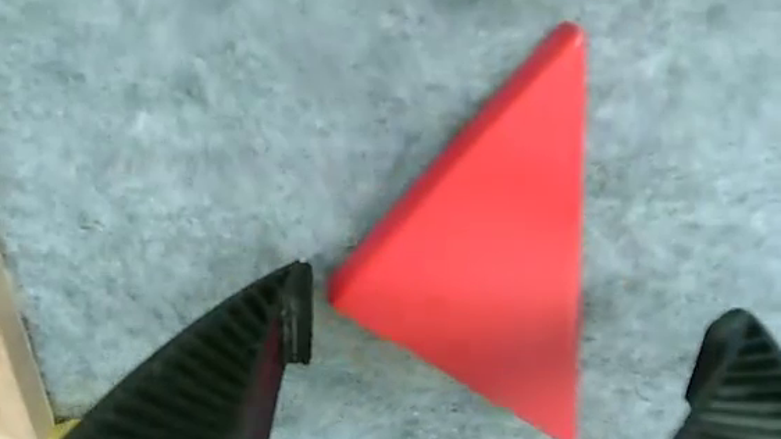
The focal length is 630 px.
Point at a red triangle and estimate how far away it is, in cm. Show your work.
Pixel: (464, 277)
Opposite edges: (374, 227), (580, 233)
Span in the image = √((580 − 374)² + (233 − 227)²) = 206 px
Physical span ≈ 4.0 cm
Distance from the camera = focal length × physical span / span in the image = 630 × 4.0 / 206 = 12.2 cm
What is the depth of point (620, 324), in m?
0.14
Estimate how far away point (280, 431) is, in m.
0.17
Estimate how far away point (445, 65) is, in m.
0.11
